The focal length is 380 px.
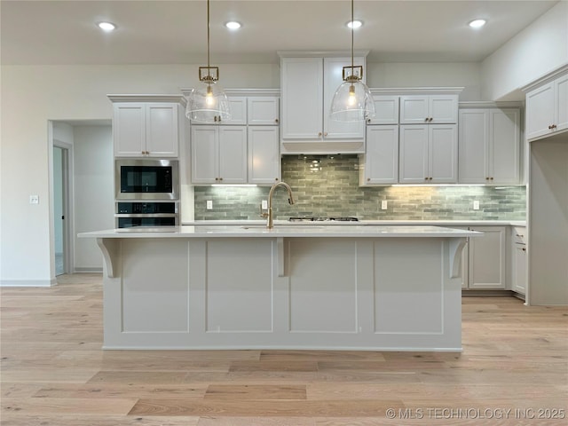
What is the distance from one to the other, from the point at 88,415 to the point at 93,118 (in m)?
4.32

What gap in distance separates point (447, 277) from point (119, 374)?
7.74 feet

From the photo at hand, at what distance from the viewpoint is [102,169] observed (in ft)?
21.3

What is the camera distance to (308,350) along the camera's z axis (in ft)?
9.40

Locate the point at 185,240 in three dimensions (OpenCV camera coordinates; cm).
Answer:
(-74, 21, 289)

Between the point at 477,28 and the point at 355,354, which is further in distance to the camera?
the point at 477,28

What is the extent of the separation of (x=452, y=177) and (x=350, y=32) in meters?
2.19

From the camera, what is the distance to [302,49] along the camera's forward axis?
4695 mm

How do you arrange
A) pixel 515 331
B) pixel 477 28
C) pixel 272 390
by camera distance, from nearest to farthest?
pixel 272 390 < pixel 515 331 < pixel 477 28

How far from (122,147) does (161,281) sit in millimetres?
2446

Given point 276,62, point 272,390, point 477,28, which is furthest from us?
point 276,62

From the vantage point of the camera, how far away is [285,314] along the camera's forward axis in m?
2.89

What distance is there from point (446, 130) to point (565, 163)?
4.33 feet

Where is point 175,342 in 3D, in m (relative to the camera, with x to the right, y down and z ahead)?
(-0.82, 0.97, 2.90)

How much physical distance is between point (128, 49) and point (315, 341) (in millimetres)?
4091

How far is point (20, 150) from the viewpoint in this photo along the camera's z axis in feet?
17.6

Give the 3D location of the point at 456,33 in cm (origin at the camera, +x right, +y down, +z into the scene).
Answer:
(193, -201, 430)

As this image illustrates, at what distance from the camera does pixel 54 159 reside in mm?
7086

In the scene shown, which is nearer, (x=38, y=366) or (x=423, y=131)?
(x=38, y=366)

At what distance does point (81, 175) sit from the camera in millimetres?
6488

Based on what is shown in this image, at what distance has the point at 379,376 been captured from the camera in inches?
95.8

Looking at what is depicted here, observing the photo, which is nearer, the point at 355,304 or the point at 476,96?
the point at 355,304

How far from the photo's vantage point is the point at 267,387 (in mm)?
2303
